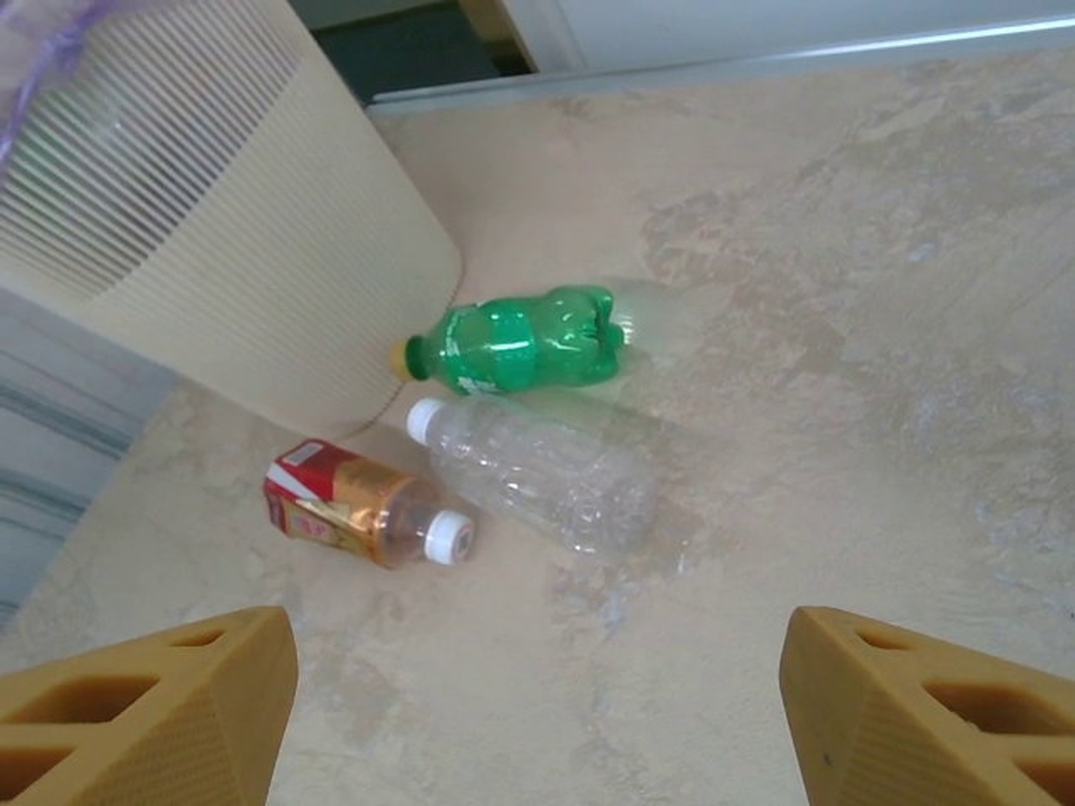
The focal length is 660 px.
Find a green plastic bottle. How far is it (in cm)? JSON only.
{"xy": [555, 340], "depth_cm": 39.4}
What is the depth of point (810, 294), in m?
0.38
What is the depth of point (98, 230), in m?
0.32
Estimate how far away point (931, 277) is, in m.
0.35
